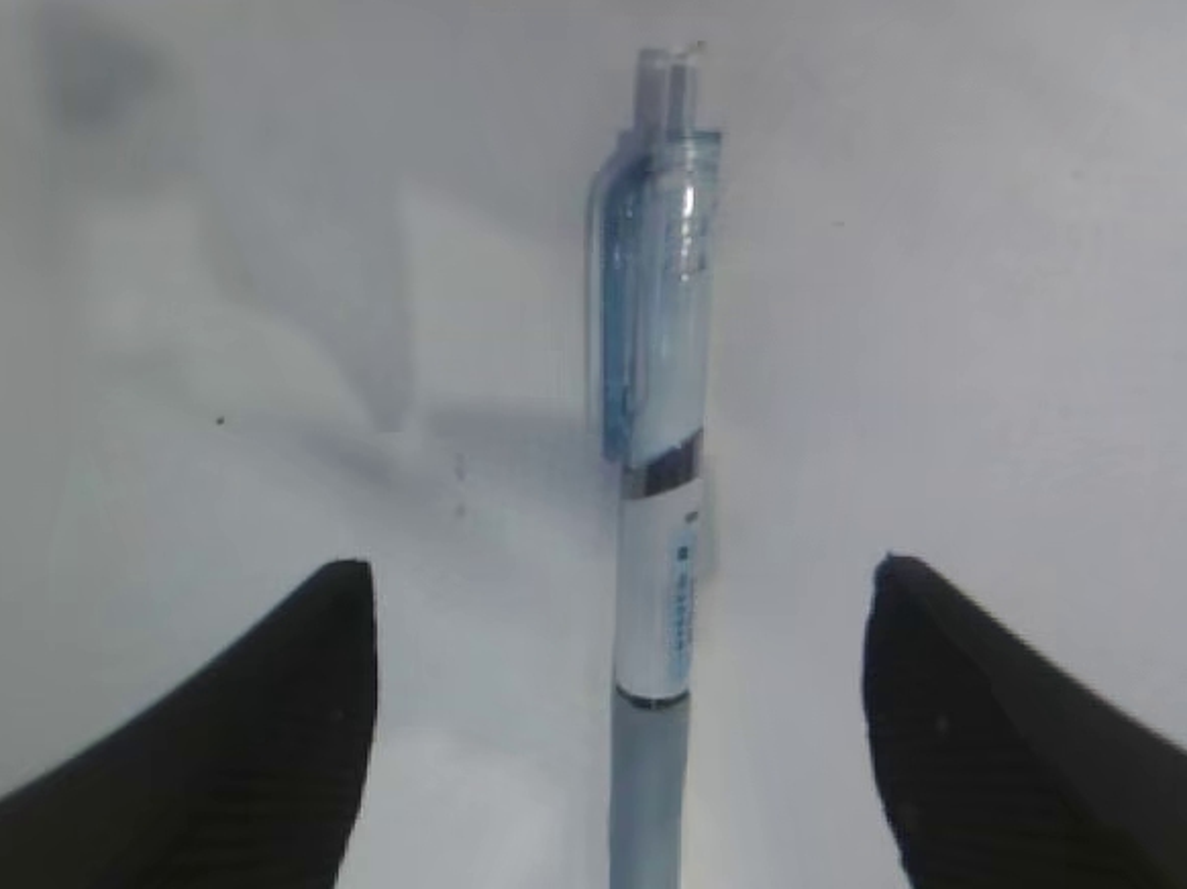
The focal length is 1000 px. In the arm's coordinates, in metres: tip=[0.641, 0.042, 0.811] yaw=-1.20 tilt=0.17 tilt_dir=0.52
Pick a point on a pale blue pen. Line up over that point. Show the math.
Pale blue pen: at (659, 463)
Going straight down, the gripper lands at: (622, 549)
Offset right in the picture ≈ 0.006 m
Offset up in the picture ≈ 0.013 m
Picture right, in the arm's axes = (cos(yaw), sin(yaw)) = (cos(-1.20), sin(-1.20)) = (0.362, -0.932)
Picture up, in the arm's axes = (-sin(yaw), cos(yaw)) = (0.932, 0.362)
Move = offset right × picture right + offset up × picture up = 0.006 × (0.362, -0.932) + 0.013 × (0.932, 0.362) = (0.014, -0.001) m
Target = tip + move = (0.641, 0.042) + (0.014, -0.001) = (0.655, 0.041) m
Distance to move = √(0.014² + (-0.001)²) = 0.014 m
Lined up to begin with (within 0.02 m)? 0.014 < 0.02, so yes
